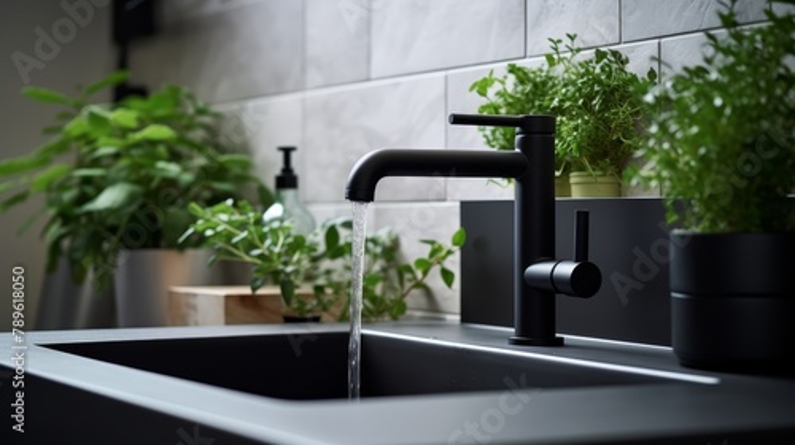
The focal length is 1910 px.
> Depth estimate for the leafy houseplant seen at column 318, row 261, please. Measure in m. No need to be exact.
The leafy houseplant seen at column 318, row 261 sits about 2.8 m away.
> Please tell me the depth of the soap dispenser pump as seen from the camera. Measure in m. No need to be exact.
Looks like 2.9 m.
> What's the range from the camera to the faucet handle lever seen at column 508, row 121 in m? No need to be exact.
It's roughly 2.3 m from the lens.
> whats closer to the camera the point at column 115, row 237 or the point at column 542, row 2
The point at column 542, row 2, it seems.
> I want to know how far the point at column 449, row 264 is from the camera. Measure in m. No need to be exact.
Approximately 2.7 m.
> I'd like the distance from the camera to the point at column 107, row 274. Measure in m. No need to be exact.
About 3.2 m from the camera.
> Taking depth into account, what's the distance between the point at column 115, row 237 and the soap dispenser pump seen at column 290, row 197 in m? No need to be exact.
Somewhere around 0.4 m.
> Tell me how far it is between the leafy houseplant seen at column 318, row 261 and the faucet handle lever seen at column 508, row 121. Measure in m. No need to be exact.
About 0.6 m, straight-line.
